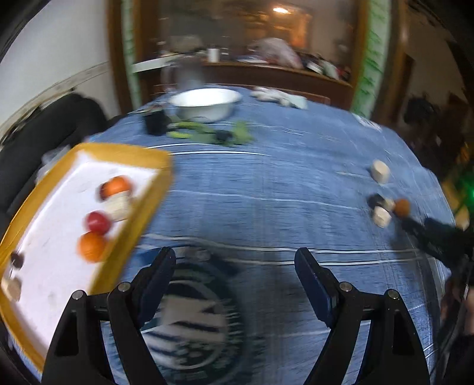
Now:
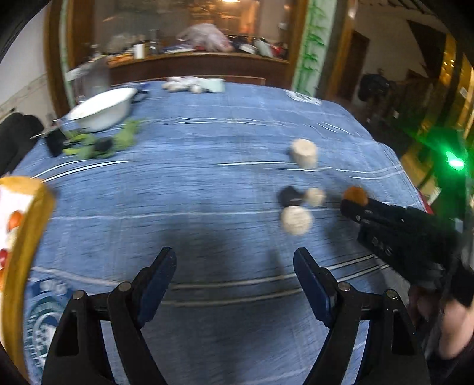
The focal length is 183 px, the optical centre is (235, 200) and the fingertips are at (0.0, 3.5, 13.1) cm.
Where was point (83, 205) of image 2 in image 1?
[215, 183]
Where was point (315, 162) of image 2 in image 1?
[385, 179]
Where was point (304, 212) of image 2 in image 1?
[386, 211]
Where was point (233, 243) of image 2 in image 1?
[347, 226]
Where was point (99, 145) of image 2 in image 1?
[222, 135]
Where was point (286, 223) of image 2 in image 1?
[377, 216]
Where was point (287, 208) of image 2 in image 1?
[376, 207]
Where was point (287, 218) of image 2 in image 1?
[377, 213]
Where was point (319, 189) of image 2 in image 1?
[390, 199]
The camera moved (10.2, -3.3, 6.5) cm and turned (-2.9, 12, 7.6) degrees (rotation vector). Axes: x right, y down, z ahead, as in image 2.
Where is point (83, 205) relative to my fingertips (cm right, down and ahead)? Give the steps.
In image 1: (215, 183)
Lens distortion: too large to triangulate
Depth by eye: about 16.3 cm
Right of the camera: about -18.1 cm
Down from the camera: about 0.6 cm
From the fingertips = (right, down, depth) - fingertips = (-18.1, 0.6, 16.3) - (0.0, 3.5, 13.1) = (-18.1, -2.9, 3.2) cm
Between the fingers? no
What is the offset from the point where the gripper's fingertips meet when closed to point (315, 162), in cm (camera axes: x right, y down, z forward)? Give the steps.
In image 1: (385, 179)
Lens distortion: too large to triangulate
Depth by eye: about 23.8 cm
Right of the camera: about 11.3 cm
Down from the camera: about -5.3 cm
From the fingertips = (right, down, depth) - fingertips = (11.3, -5.3, 23.8) - (0.0, 3.5, 13.1) = (11.3, -8.8, 10.7) cm
Between the fingers? no
